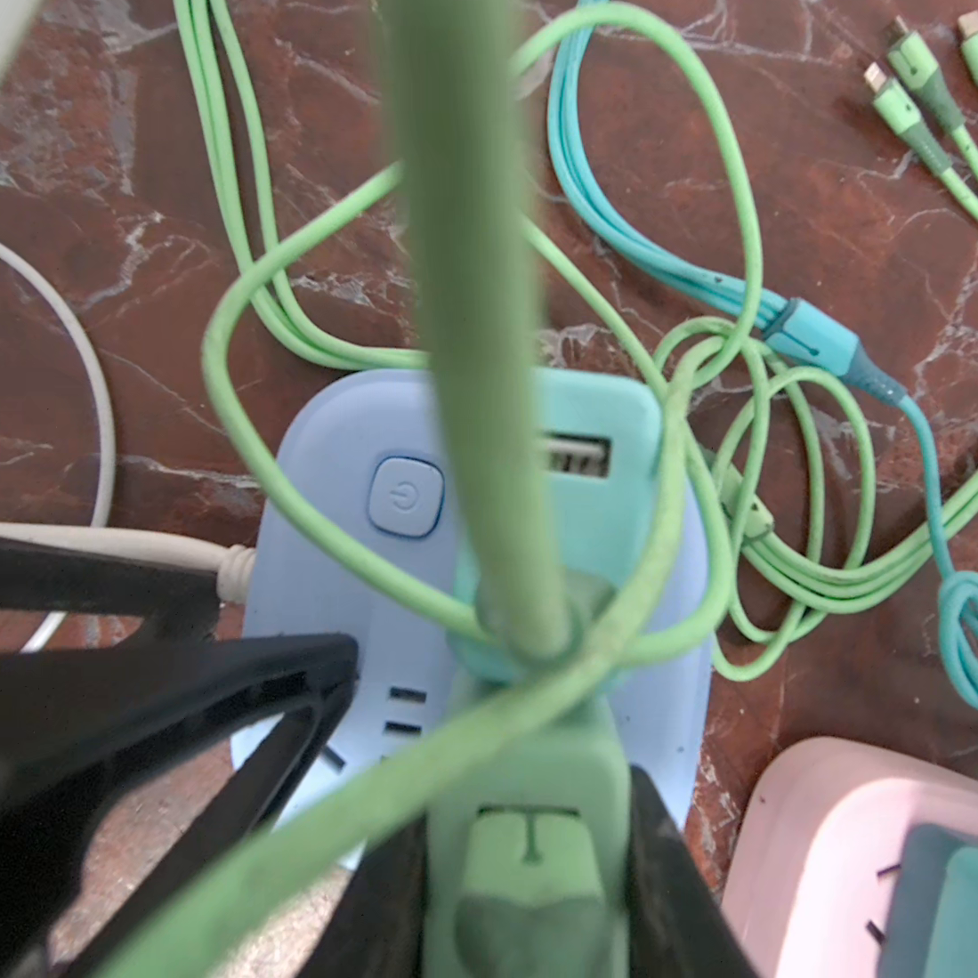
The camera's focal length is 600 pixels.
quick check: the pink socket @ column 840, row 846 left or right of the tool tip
right

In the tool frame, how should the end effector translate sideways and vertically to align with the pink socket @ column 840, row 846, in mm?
right: 79 mm and down: 56 mm

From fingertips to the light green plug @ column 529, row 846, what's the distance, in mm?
27 mm

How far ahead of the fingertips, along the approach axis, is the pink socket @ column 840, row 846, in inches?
1.0 in

